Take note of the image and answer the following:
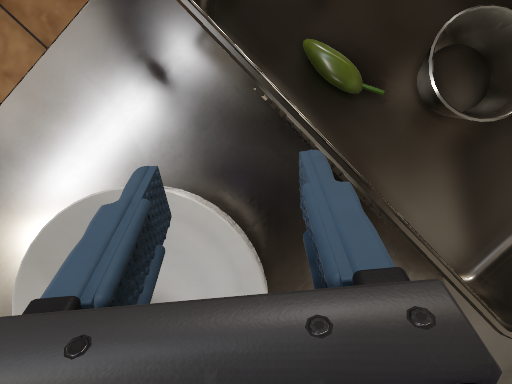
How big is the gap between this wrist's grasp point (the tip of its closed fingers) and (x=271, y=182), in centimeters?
13.5

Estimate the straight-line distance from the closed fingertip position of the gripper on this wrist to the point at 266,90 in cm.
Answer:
8.5

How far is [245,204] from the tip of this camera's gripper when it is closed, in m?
0.14

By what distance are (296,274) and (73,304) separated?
22.7cm

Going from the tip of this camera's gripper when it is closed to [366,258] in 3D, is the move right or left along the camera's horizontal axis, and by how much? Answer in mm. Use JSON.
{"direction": "right", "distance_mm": 39}

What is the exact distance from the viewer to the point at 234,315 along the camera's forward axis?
2.48 inches

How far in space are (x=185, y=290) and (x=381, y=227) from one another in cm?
17.0

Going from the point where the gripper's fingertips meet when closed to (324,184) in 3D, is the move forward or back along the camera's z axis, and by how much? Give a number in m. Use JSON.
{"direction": "back", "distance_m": 0.036}

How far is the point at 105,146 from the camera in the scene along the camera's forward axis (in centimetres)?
28.7

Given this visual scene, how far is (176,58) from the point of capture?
0.28m

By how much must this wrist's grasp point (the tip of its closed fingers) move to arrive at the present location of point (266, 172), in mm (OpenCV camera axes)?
(20, -14, 132)

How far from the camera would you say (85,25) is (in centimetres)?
28.2

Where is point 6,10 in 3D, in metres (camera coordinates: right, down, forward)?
(-0.747, -0.543, 1.010)

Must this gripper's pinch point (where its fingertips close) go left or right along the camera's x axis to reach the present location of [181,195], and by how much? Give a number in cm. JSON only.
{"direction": "left", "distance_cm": 3.8}

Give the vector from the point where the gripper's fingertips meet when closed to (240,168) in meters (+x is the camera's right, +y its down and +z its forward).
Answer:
(-0.002, -0.017, 0.133)

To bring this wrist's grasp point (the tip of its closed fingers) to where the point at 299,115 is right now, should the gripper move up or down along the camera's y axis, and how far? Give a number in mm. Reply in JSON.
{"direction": "up", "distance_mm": 45}

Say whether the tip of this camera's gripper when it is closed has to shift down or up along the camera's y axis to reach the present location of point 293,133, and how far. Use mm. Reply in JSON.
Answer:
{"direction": "up", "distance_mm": 46}

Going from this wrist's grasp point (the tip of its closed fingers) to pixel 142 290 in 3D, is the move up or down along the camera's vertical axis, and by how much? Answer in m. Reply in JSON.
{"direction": "down", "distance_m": 0.036}

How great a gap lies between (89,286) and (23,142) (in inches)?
10.36

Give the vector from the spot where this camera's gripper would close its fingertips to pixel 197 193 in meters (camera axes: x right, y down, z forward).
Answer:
(-0.039, 0.004, 0.134)
